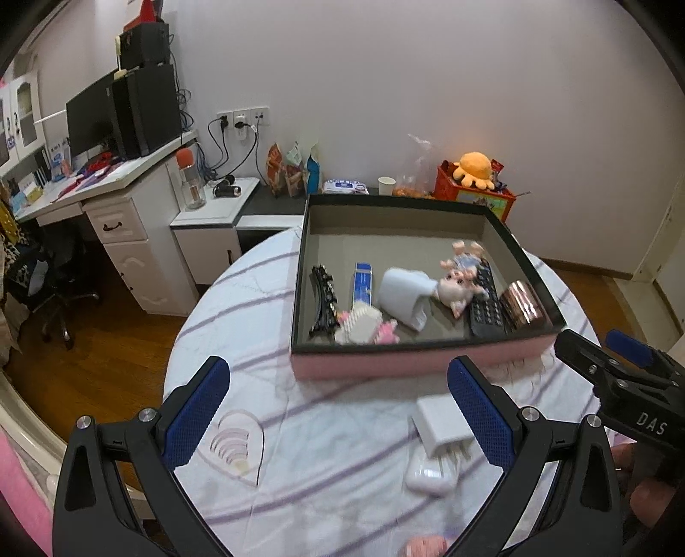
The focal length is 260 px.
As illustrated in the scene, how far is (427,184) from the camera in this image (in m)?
1.13

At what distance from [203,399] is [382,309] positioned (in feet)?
0.74

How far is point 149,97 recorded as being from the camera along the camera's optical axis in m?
0.63

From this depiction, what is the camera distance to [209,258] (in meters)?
1.05

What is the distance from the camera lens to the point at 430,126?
952mm

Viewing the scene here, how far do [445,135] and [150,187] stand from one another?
122.9cm

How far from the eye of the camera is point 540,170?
3.292ft

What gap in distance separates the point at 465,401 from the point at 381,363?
0.407ft

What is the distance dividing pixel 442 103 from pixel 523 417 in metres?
1.21

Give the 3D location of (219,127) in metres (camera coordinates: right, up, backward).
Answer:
(-0.535, 0.710, -0.975)

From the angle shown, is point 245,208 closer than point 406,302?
No

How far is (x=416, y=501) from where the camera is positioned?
0.483 feet

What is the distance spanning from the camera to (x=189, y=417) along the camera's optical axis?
0.226 ft

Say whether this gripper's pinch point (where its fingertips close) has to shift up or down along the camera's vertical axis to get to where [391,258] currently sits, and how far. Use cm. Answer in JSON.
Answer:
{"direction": "up", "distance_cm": 6.6}

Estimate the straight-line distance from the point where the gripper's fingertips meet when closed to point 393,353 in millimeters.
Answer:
85

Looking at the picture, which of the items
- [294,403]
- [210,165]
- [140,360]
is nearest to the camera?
[294,403]

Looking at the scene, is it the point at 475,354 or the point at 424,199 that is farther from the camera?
the point at 424,199

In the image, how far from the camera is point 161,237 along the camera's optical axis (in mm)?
871

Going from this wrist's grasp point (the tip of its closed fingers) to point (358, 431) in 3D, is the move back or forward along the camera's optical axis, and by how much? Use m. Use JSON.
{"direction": "forward", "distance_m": 0.064}

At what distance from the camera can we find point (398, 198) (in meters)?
0.36

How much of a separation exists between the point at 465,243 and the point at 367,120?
2.825 ft

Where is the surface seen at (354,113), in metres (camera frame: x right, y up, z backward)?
(0.079, 0.706, -0.948)

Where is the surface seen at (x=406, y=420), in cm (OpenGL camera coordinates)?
(6.1, -12.0, -20.0)

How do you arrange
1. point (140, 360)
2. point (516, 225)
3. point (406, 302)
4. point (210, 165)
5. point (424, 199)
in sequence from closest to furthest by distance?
1. point (406, 302)
2. point (424, 199)
3. point (140, 360)
4. point (210, 165)
5. point (516, 225)

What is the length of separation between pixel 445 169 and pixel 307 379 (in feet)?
3.67

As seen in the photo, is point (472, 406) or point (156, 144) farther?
point (156, 144)

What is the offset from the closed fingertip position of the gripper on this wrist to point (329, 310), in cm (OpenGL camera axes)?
(-0.6, 0.6, -13.5)
